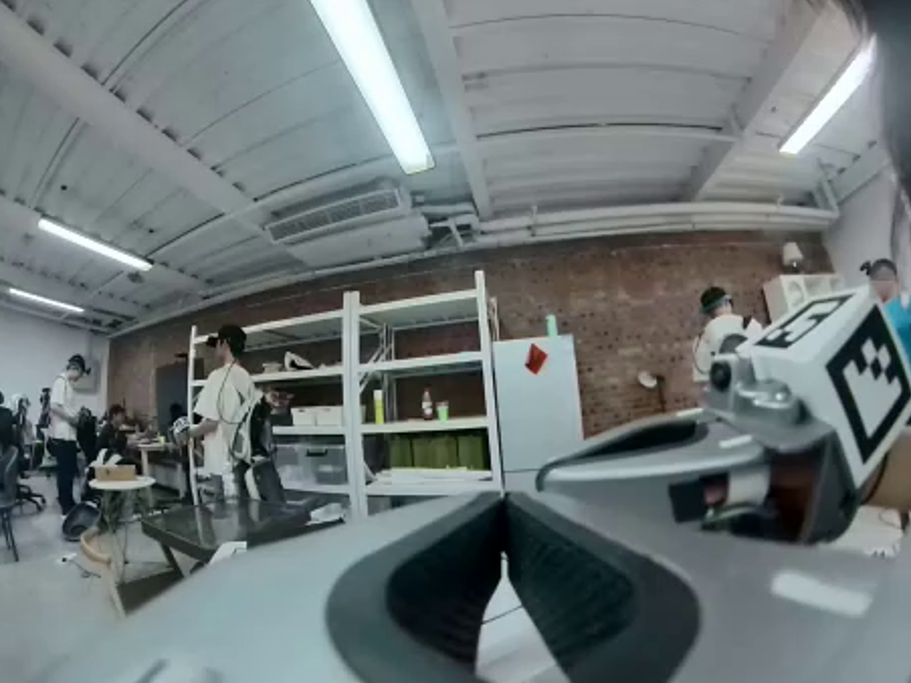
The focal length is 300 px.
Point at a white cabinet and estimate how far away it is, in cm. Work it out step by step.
Location: (534, 403)
Edges: (497, 410), (579, 403)
Size in the image = √((579 − 497)² + (410 − 403)²) = 82 px
Real size ≈ 53.6 cm
Depth = focal length × real size ÷ size in the image = 300 × 53.6 ÷ 82 = 196.1 cm
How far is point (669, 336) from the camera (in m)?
2.50
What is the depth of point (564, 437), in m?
1.88
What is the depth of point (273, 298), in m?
3.04
